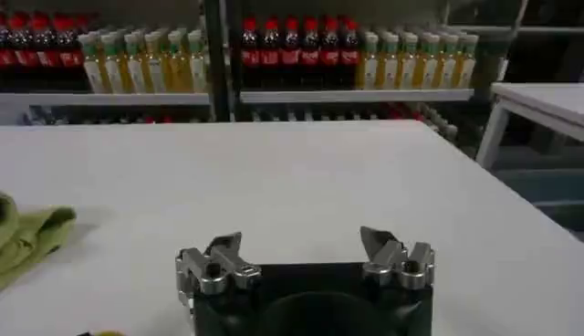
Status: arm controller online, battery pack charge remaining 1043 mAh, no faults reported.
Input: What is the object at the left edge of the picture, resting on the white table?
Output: A green cloth
Input: Determine the distance from the point at pixel x=27, y=239 to point x=551, y=246. Tell me briefly.
Output: Straight line: 21.6 inches.
Input: which of the point at pixel x=27, y=239 and point x=373, y=32 does the camera see from farther away
Tell me briefly.
Output: That's point x=373, y=32.
Input: How far are point x=86, y=210 and point x=492, y=139 from each other? Tell me briefly.
Output: My estimate is 45.6 inches.
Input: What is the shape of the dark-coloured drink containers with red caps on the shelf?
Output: They are tall and roughly cylindrical, narrowing towards the top.
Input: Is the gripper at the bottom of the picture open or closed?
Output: The gripper is open, with its two fingers spread apart.
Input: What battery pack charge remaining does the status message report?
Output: 1043 mAh
